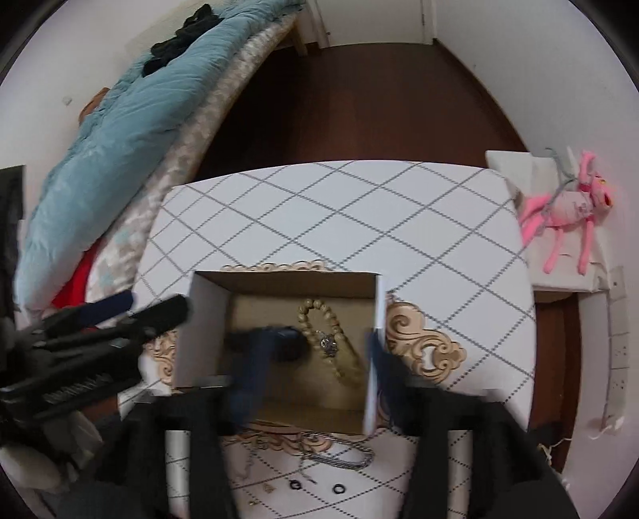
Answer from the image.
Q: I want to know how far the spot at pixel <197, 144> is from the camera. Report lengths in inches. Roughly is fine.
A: The camera is 19 inches from the spot at pixel <197, 144>.
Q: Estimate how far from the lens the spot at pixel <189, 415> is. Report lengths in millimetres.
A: I'd say 65 millimetres.
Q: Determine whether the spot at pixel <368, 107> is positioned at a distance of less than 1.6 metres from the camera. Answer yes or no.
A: Yes.
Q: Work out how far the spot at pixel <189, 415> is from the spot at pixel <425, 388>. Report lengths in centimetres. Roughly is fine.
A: ~9 centimetres
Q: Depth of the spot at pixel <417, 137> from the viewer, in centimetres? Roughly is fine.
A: Approximately 86 centimetres.
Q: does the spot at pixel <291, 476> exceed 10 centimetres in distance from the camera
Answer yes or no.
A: Yes.
